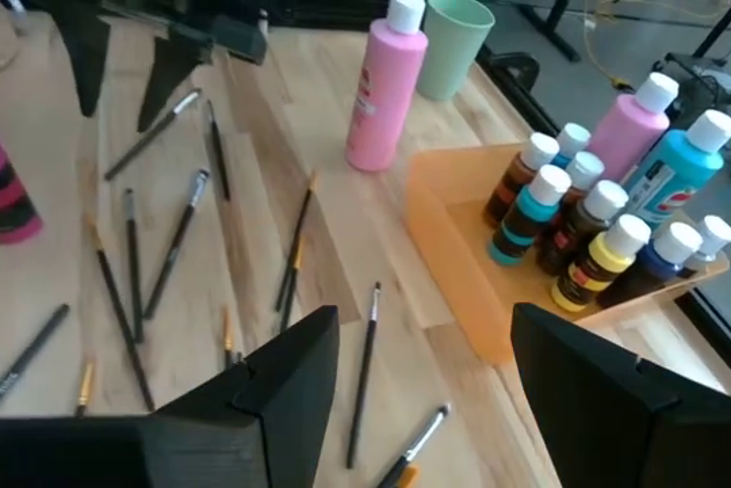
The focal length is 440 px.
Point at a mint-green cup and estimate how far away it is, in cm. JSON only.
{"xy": [456, 49], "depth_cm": 50.7}
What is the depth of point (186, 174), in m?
0.39
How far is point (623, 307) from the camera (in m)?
0.33
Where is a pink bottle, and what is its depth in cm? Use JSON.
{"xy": [397, 39], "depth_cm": 34.9}
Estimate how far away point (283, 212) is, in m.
0.39
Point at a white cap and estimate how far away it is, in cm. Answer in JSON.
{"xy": [712, 129], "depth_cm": 33.5}
